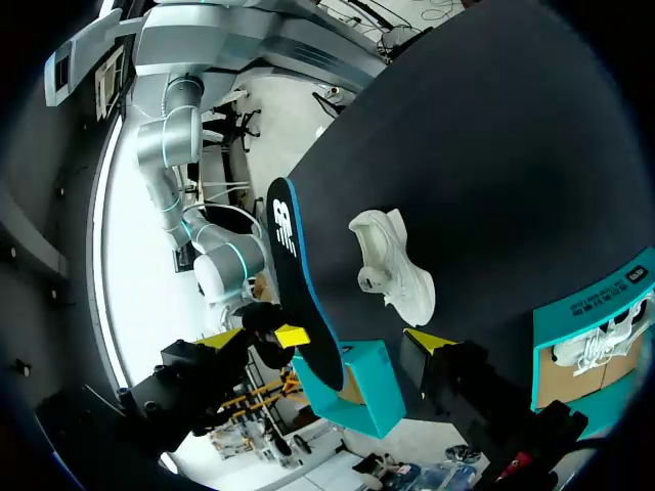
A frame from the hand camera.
### Compare the depth of pixel (268, 273) and the shoe at (394, 271). Which is farther?
pixel (268, 273)

### Along the viewing direction, how far away is pixel (189, 327) (meters)?
2.45 metres

### I'd like to know which is nearer the camera: pixel (406, 198) or pixel (317, 432).
pixel (406, 198)

### Is pixel (341, 179) nearer than 0.3 metres to the camera or not? Answer yes or no.
no

### Find the difference in distance from the camera, pixel (145, 224) versus pixel (288, 155). (Unit: meters)
0.32 metres

### Tell me the distance between pixel (406, 198) and the shoe at (394, 271). (Unit: meters)
0.18 metres

